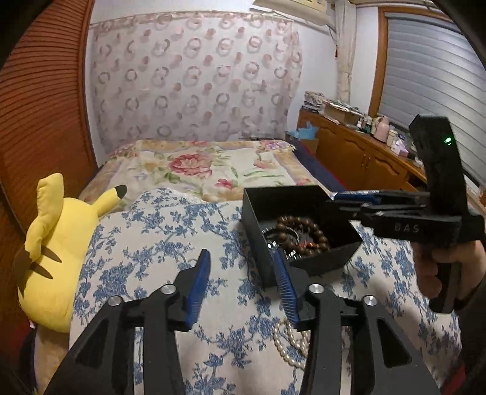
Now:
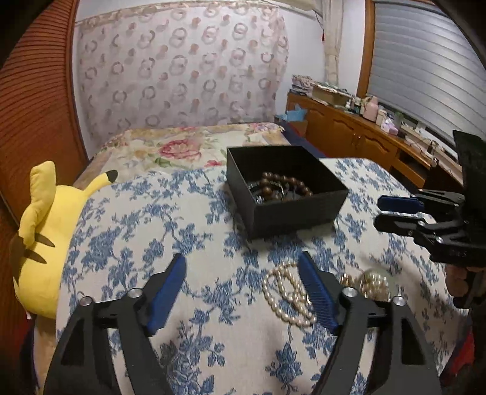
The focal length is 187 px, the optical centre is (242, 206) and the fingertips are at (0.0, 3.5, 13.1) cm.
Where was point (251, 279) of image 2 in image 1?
[263, 327]
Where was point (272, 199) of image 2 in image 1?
[287, 245]
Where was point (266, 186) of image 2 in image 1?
[282, 231]
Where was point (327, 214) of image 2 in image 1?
[338, 260]
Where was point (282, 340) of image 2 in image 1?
[288, 382]
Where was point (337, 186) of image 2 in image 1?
[351, 236]
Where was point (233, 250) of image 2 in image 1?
[246, 298]
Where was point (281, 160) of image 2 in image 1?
[297, 200]
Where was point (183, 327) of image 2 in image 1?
[198, 368]
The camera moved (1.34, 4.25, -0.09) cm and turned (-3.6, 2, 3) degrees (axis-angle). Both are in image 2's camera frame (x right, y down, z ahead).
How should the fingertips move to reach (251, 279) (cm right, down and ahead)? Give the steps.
Match in image 1: (263, 327)
Lens distortion: too large to triangulate
Depth by eye ≈ 17.6 cm
Right of the camera ≈ 0.9 cm
Down from the camera ≈ 7.2 cm
From the fingertips = (right, down, depth) − fingertips = (0.9, 7.2, 17.6) − (0.0, 3.5, 13.1) = (0.9, 3.7, 4.5) cm
Would the fingertips close on that exact spot? no
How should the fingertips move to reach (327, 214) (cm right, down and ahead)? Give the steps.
Match in image 1: (338, 260)
Lens distortion: too large to triangulate
Depth by eye ≈ 22.2 cm
Right of the camera ≈ 10.8 cm
Down from the camera ≈ 1.0 cm
From the fingertips = (right, down, depth) − fingertips = (10.8, 1.0, 22.2) − (0.0, 3.5, 13.1) = (10.8, -2.5, 9.1) cm
Would the fingertips close on that exact spot? no
